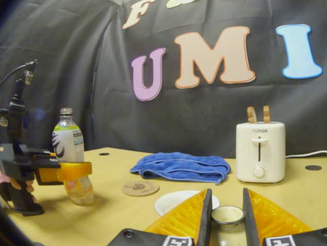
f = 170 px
How far apart are the blue towel near (181, 167) and the coaster near (140, 188) in real space, point to point?
Best guess: 154 millimetres.
Okay, the teacup lid near (227, 232) versus the coaster near (140, 188): which one's closer to the camera?
The nearer one is the teacup lid.
Less than 330 millimetres from the camera: is that where the blue towel near (181, 167) is?
nope
Compare the depth of pixel (178, 232) and pixel (122, 198); which is closer to the camera?
Pixel (178, 232) is nearer the lens.
Depth reading at pixel (209, 66)?
Depth: 761 millimetres.
Say whether pixel (317, 110) is located less than 320 millimetres from the camera that shot this.
nope
I'd like the distance from the camera to pixel (201, 132).
The camera is 805 millimetres from pixel (201, 132).
